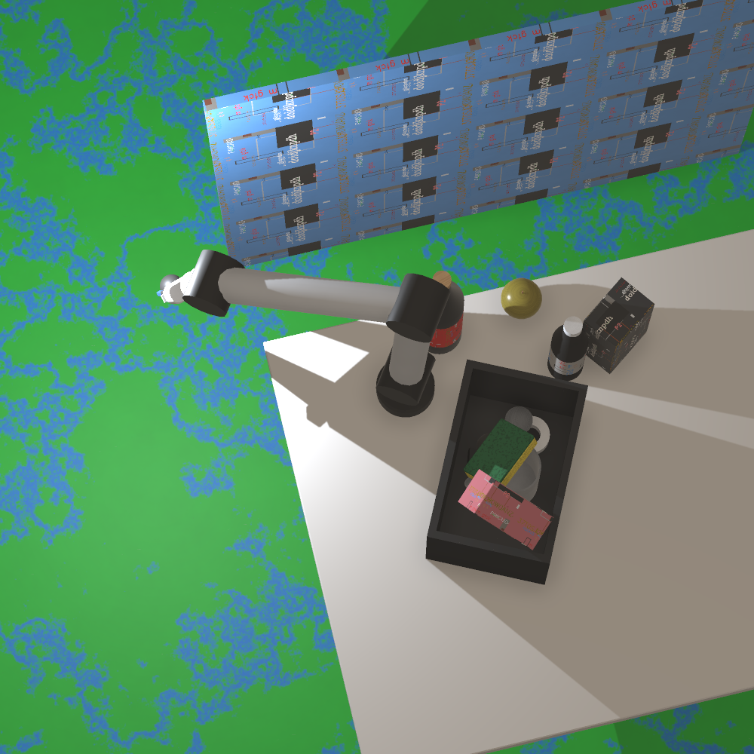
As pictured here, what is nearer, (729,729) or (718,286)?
(718,286)

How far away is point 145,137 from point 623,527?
1.424 m

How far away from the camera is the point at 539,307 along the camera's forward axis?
5144 mm

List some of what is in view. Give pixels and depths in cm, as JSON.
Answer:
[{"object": "box", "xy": [505, 510], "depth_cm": 486.2}, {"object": "sponge", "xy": [501, 452], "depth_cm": 495.9}]

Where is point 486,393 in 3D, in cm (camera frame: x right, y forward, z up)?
(18.1, 510.7, -2.7)

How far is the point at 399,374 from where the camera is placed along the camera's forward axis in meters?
4.954

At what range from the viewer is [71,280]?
589.9cm

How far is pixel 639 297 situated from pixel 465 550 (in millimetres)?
502

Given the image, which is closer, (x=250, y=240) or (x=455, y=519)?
(x=455, y=519)

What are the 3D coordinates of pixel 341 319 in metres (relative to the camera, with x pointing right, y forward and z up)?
(-0.068, 5.876, 0.110)

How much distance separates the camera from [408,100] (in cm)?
524.0

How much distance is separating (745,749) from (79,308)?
1501 mm

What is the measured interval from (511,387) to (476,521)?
0.233m

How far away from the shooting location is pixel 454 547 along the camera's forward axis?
4.940 m

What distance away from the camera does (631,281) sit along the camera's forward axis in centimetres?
519.5

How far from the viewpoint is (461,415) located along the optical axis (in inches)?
195.24

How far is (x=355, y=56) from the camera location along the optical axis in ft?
19.740
